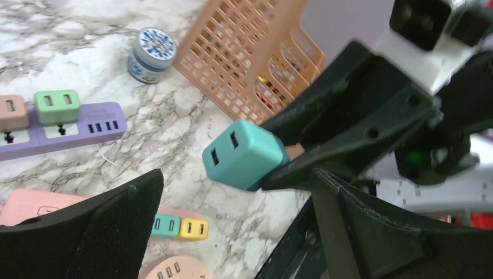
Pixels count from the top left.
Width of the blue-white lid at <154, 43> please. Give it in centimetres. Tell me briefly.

The blue-white lid at <154, 43> has a width of 5.9 cm.

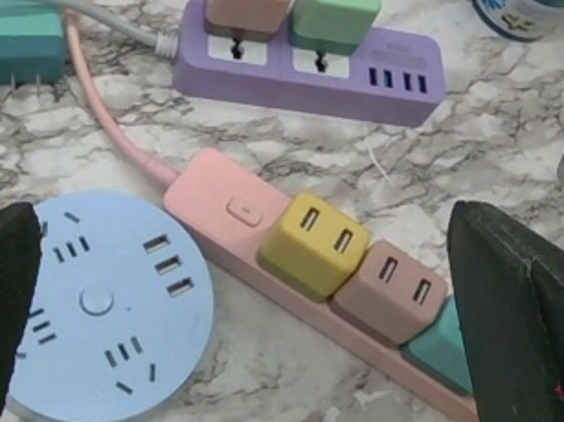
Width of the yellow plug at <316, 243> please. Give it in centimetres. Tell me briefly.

The yellow plug at <316, 243> has a width of 3.9 cm.

